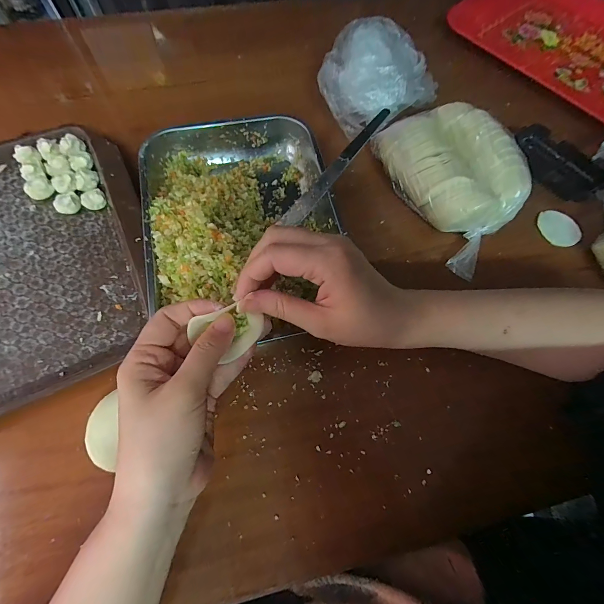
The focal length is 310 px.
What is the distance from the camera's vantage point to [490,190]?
1.020ft

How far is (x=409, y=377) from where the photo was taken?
0.291m

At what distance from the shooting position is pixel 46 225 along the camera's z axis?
13.08 inches

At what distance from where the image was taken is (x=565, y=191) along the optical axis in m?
0.376

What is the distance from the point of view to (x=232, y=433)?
0.268 metres

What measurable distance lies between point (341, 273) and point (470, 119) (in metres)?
0.281

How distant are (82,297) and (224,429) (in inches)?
7.52

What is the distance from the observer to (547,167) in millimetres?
391

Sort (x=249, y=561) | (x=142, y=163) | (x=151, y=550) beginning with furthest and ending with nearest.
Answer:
(x=142, y=163) → (x=249, y=561) → (x=151, y=550)

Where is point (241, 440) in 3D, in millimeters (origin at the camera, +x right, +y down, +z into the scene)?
(-52, 118, 266)

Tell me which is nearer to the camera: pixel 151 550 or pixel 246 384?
pixel 151 550

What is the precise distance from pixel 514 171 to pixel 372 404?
27.6 centimetres

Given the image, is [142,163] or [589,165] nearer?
[142,163]

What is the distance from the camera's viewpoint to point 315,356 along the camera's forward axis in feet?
0.967

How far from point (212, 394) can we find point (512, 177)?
0.354 meters

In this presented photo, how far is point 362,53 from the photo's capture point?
1.146 feet

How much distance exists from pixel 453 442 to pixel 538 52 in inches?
24.76

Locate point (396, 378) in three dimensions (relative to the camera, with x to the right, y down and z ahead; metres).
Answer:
(0.088, 0.071, 0.291)

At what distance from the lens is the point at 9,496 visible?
9.86 inches

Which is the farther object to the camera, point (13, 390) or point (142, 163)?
point (142, 163)

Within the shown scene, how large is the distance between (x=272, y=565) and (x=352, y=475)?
0.089 m

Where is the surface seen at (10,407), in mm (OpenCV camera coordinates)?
(-251, 91, 268)

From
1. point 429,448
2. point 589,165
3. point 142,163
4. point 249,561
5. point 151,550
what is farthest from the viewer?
point 589,165
